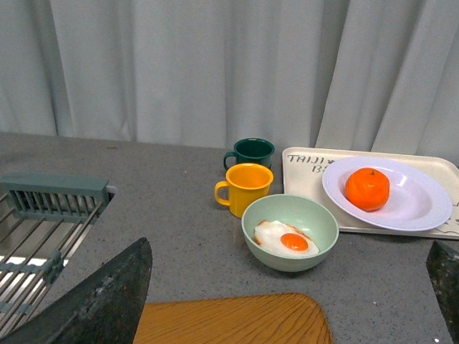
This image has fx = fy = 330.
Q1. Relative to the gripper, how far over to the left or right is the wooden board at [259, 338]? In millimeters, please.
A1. 6 millimeters left

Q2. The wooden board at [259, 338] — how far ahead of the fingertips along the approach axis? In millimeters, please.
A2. 152 millimeters

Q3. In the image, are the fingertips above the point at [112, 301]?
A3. yes

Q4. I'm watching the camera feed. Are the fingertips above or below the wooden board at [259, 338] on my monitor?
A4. above

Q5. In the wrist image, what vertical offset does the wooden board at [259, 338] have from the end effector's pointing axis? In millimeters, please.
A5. 254 millimeters down

